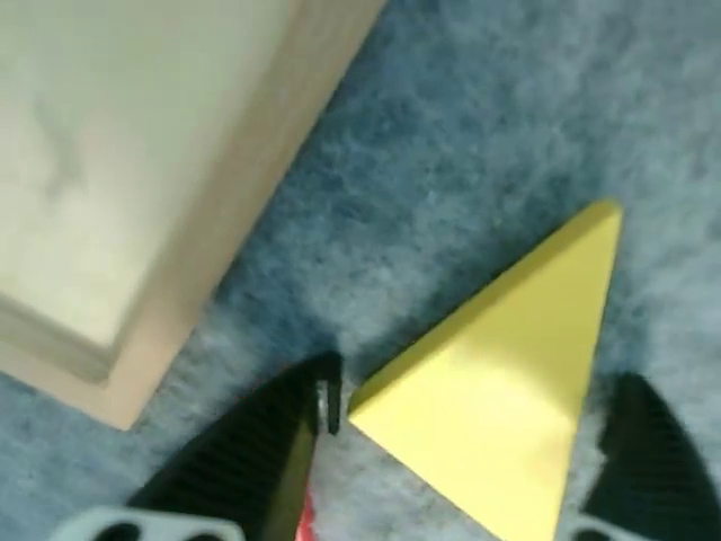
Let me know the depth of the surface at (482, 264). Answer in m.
Approx. 0.09 m
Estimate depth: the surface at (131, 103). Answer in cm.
Approx. 8 cm
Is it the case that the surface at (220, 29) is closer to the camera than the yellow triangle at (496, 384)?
Yes
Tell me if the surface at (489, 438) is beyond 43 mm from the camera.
Yes
